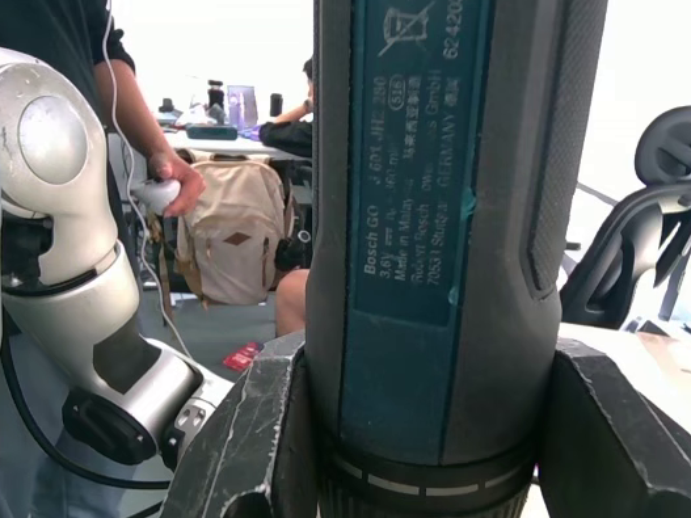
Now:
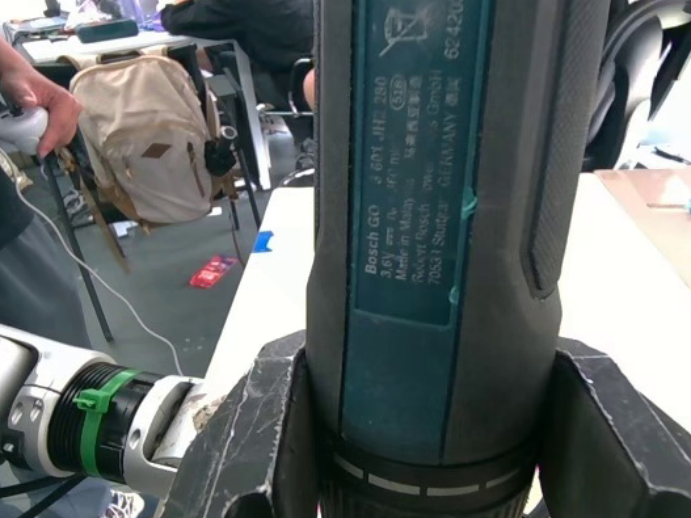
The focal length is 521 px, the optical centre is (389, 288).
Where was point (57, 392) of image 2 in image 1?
hidden
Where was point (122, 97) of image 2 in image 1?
[223, 190]
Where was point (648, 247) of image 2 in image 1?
[682, 404]
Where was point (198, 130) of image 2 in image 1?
[277, 229]
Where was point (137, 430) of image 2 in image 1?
hidden
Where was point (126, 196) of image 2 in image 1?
[198, 271]
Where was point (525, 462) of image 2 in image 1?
on the gripper
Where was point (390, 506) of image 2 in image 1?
on the gripper
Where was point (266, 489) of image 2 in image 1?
on the gripper
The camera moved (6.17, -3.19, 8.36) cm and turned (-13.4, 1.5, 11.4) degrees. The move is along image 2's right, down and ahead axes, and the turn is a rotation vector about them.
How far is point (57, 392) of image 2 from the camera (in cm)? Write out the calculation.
Match in image 1: hidden, so can't triangulate
Depth ≈ 24.1 cm
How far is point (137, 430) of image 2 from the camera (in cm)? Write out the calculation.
Match in image 1: hidden, so can't triangulate
Depth ≈ 23.4 cm
